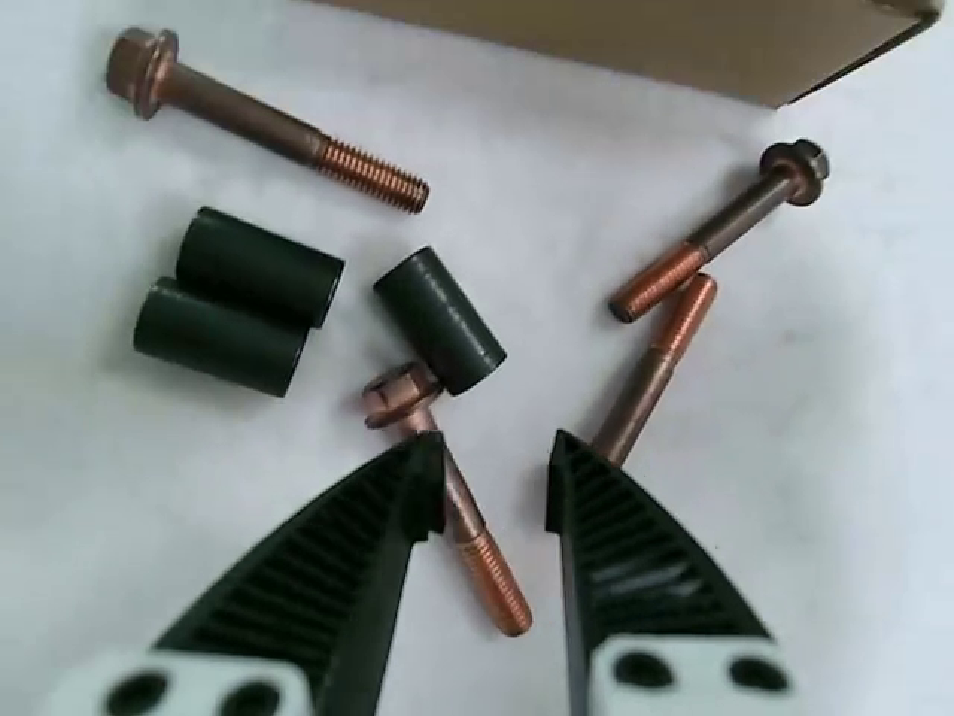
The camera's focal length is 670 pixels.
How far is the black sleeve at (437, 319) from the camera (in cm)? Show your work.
Actual size ≈ 3.4 cm
Edge pixels: (398, 264), (480, 379)
Size in pixels = √((480 − 398)² + (379 − 264)²) = 141 px
Depth = focal length × actual size / size in pixels = 670 × 3.4 / 141 = 16.2 cm
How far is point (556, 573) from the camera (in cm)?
18.2
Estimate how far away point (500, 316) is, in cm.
18.2
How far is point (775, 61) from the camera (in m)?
0.177
